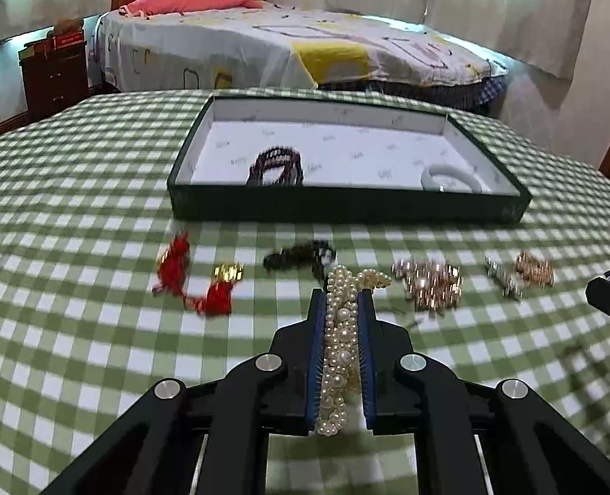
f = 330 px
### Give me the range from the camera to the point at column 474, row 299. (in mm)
The camera is 209 mm from the point at column 474, row 299.

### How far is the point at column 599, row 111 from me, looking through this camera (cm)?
The camera is 101.8 cm from the point at column 599, row 111.

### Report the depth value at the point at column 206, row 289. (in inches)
Somewhere near 7.9 in.

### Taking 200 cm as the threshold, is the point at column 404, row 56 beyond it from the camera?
No.

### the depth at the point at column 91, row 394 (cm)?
It's roughly 13.6 cm from the lens.

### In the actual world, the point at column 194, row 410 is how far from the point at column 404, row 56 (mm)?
997 mm

